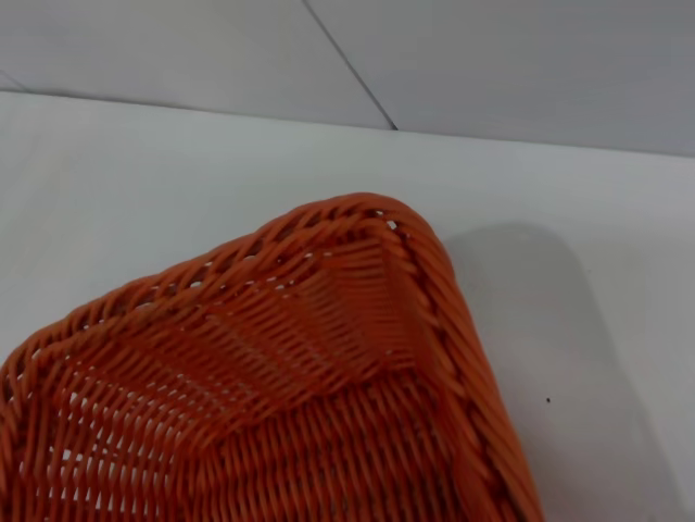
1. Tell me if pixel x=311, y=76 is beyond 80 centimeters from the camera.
Nope.
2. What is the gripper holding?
No gripper is visible
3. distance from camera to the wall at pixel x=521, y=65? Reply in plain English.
Looks like 28.7 centimeters.
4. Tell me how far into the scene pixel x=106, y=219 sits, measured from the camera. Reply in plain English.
Looks like 44.4 centimeters.
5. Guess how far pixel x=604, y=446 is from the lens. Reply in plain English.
Approximately 26.4 centimeters.
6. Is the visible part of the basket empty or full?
Empty
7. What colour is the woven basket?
Orange-red
